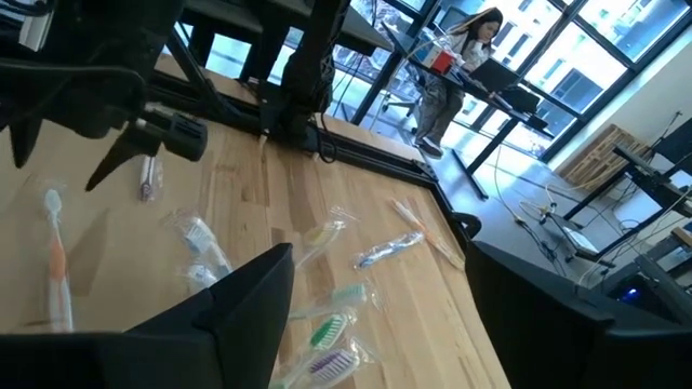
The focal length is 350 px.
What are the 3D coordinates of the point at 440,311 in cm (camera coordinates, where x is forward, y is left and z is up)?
(54.7, -13.9, -18.4)

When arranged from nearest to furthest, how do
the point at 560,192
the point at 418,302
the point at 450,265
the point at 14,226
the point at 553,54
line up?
the point at 14,226
the point at 418,302
the point at 450,265
the point at 553,54
the point at 560,192

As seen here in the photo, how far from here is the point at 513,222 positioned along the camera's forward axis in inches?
128.70

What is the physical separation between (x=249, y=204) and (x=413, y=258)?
294mm

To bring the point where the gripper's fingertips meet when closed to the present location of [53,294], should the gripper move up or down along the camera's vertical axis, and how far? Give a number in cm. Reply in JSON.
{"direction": "down", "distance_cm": 7.0}

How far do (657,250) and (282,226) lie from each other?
11.058ft

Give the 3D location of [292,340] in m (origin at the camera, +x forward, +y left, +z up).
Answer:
(0.388, 0.067, -0.163)

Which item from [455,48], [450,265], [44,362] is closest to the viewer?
[44,362]

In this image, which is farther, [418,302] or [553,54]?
[553,54]

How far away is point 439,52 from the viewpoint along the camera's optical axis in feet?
7.496

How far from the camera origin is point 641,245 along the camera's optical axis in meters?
3.182

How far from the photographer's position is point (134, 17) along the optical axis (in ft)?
0.795

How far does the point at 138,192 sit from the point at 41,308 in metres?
0.165

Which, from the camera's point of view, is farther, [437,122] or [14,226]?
[437,122]

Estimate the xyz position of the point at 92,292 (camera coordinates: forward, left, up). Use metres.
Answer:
(0.323, 0.243, -0.092)

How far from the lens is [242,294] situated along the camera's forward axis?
0.231 feet

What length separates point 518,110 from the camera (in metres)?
2.894

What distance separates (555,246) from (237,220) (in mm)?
3594

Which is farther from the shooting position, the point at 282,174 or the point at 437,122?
the point at 437,122

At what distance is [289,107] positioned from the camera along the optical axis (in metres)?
0.655

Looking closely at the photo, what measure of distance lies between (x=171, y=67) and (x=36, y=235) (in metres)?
0.408

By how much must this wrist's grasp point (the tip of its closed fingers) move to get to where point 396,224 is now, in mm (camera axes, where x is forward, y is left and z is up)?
(556, -73, -38)

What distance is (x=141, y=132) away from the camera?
28.3cm

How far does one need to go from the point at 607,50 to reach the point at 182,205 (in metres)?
5.220

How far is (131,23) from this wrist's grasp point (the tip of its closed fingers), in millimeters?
255

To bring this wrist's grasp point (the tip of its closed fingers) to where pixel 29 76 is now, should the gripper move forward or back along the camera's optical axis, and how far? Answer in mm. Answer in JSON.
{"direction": "forward", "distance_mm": 114}

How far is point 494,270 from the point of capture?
0.088 metres
